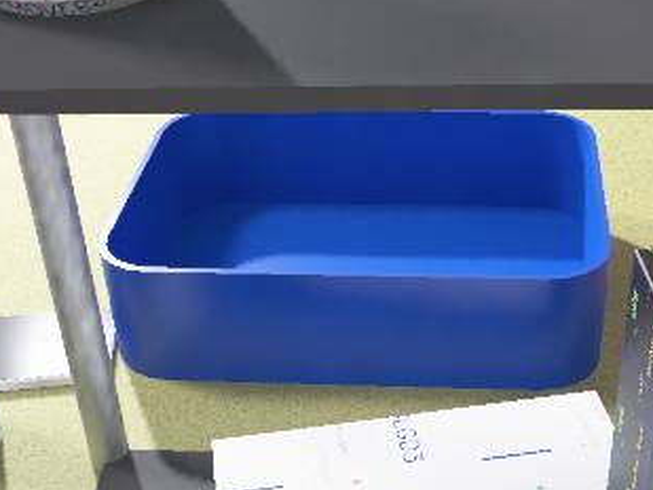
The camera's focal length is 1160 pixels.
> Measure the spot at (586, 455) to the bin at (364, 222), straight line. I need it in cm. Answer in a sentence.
As the crow flies, the spot at (586, 455) to the bin at (364, 222) is 35.6 cm.
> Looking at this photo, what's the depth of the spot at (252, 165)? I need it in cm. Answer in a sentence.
The spot at (252, 165) lies at roughly 86.4 cm from the camera.
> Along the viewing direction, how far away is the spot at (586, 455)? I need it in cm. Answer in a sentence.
The spot at (586, 455) has a depth from the camera of 52.1 cm.
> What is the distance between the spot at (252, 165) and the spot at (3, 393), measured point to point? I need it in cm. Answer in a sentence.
The estimated distance from the spot at (3, 393) to the spot at (252, 165) is 26.1 cm.
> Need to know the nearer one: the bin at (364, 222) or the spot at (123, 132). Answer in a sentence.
Comparing the bin at (364, 222) and the spot at (123, 132), the smaller distance from the camera belongs to the bin at (364, 222).
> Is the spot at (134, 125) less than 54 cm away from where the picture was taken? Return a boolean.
false
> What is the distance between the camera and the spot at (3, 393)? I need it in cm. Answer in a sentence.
From the lens, the spot at (3, 393) is about 70.1 cm away.
